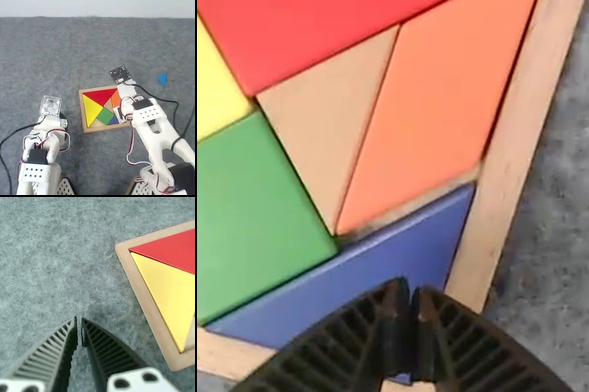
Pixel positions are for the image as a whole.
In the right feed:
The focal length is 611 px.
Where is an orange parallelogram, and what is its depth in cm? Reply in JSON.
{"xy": [442, 84], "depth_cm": 13.6}
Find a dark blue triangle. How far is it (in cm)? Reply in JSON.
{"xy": [355, 278], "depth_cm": 14.1}
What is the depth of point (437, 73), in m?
0.135
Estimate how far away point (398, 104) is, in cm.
13.6
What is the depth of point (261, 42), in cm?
13.2
